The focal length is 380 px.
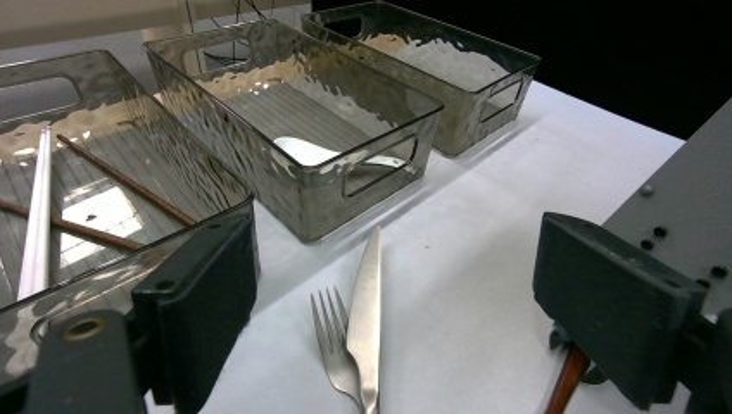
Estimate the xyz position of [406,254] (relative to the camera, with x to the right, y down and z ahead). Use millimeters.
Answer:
(32, 37, 298)

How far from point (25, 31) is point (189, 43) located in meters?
1.229

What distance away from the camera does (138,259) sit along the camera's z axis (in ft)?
0.603

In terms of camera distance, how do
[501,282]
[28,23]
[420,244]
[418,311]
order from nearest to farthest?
1. [418,311]
2. [501,282]
3. [420,244]
4. [28,23]

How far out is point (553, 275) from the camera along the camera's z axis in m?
0.088

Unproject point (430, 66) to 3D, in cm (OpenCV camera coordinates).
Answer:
(9.3, -20.3, 53.6)

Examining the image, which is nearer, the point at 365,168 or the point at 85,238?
the point at 85,238

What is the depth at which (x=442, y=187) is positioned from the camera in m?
0.364

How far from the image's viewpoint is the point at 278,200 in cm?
29.1

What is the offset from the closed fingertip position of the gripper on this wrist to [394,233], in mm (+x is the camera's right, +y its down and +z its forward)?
(14, 14, 200)

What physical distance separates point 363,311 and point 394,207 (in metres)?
0.119

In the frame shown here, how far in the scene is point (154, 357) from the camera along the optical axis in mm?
65

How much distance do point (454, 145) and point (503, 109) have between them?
8.3 cm

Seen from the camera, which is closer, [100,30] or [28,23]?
[28,23]

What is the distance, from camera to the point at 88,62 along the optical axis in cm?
33.2

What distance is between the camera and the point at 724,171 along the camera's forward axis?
163 millimetres

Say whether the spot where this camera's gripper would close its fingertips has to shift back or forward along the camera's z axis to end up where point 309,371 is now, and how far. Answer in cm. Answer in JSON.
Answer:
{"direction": "forward", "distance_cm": 11.0}

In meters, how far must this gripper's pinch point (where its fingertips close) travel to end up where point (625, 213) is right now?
0.149

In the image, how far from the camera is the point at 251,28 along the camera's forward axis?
16.98 inches

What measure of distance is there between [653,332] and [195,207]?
1.012ft

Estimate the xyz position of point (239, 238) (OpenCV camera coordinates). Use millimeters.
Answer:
(-30, 7, 87)

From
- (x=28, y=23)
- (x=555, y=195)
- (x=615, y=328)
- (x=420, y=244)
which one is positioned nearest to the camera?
(x=615, y=328)

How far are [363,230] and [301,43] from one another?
0.816ft

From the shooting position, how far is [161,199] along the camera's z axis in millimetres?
304

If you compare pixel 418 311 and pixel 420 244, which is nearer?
pixel 418 311

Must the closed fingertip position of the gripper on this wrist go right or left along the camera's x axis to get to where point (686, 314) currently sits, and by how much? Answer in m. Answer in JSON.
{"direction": "right", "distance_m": 0.042}

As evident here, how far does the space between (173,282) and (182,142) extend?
24.9 cm
